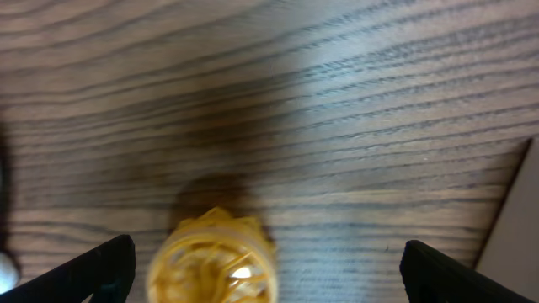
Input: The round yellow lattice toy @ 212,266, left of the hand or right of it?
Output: Left, that's it.
